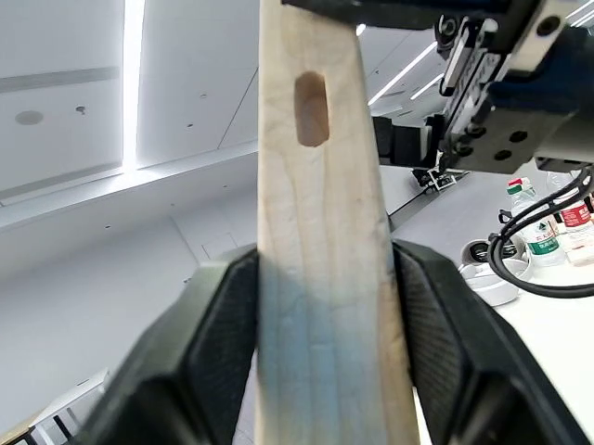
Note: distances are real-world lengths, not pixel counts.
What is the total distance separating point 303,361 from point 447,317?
0.039 m

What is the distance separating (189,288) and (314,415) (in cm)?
4.5

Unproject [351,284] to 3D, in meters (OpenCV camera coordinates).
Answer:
(0.011, 0.014, 0.081)

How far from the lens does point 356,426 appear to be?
7.0cm

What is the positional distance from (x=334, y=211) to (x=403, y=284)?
2.9 cm

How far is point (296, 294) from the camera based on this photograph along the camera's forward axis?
0.081m

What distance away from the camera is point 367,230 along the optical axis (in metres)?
0.084

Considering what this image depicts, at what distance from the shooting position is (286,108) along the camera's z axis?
0.310 ft

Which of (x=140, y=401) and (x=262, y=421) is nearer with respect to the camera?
(x=140, y=401)

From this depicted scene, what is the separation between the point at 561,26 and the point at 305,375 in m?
0.153

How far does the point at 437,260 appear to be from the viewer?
7.0 cm

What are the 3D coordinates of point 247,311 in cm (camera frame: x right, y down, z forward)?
(-1.7, 2.0, 7.5)

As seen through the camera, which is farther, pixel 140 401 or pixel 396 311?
pixel 396 311

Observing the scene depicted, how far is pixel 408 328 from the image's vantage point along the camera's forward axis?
0.247ft

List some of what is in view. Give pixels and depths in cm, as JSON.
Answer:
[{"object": "mortise", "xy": [311, 110], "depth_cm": 9.9}]

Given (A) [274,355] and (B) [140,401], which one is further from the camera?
(A) [274,355]

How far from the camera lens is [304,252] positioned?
84 mm

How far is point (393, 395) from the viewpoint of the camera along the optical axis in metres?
0.071
